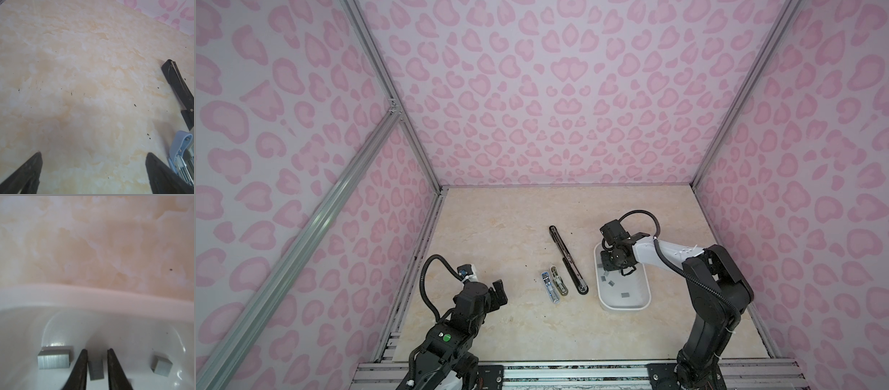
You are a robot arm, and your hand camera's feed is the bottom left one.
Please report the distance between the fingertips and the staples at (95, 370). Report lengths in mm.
Looks like 15mm.
